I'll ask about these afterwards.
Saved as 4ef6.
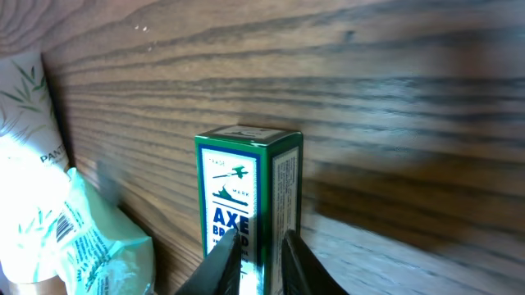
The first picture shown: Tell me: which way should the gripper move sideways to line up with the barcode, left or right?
left
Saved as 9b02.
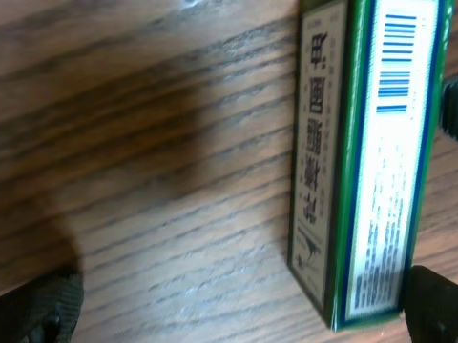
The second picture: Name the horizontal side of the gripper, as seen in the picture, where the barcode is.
right
